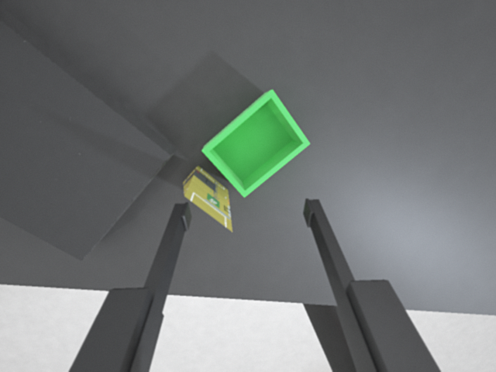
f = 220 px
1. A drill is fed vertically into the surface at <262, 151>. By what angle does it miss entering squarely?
0 deg
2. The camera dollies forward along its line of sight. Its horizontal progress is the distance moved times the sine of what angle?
19 deg
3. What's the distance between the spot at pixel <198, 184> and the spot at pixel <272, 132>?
4.8 inches
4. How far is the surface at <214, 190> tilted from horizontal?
90 deg
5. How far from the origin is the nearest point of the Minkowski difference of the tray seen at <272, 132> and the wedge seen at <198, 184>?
0.7 inches
